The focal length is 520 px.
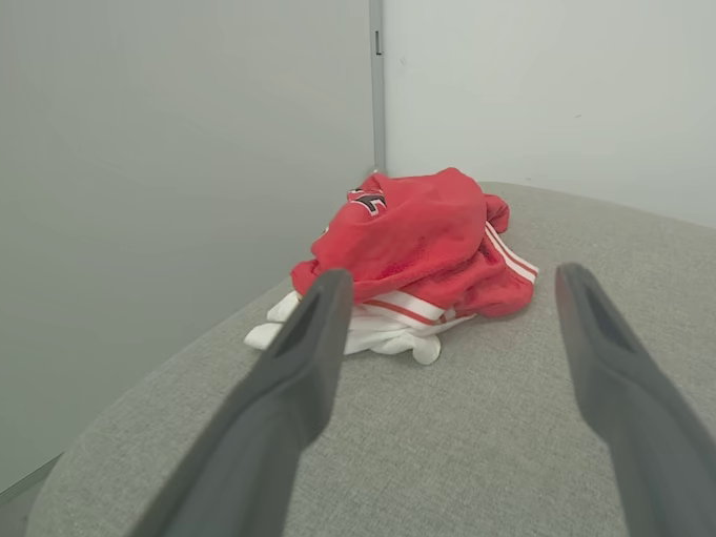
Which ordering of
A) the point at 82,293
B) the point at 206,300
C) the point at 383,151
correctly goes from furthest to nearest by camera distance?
the point at 383,151, the point at 206,300, the point at 82,293

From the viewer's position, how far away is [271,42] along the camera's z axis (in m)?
0.702

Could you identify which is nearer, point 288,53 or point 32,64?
point 32,64

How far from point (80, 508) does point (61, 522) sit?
1.3 cm

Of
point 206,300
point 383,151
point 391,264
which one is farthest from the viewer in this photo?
point 383,151

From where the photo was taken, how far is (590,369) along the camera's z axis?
7.6 centimetres

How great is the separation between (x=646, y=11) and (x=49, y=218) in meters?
0.710

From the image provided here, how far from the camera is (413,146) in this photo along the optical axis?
0.907 metres

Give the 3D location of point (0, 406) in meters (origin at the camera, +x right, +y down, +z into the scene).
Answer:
(-0.357, 0.139, 0.603)

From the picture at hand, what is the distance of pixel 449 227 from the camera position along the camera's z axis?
328 mm

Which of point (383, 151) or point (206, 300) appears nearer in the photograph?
point (206, 300)

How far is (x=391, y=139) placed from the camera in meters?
0.933

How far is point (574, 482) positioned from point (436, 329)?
122mm

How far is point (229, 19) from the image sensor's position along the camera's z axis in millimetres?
649

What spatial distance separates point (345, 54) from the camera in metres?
0.803

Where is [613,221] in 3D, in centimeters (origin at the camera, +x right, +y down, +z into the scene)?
(24.4, -4.5, 45.9)

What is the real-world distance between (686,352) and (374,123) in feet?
2.316

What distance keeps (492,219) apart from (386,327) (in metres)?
0.183

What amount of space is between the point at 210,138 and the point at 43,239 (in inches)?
8.23

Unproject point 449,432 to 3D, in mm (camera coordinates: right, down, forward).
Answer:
(49, 88, 276)

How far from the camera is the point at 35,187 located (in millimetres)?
561

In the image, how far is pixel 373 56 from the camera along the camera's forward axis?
85.0 centimetres

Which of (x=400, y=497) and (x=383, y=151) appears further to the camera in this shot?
(x=383, y=151)
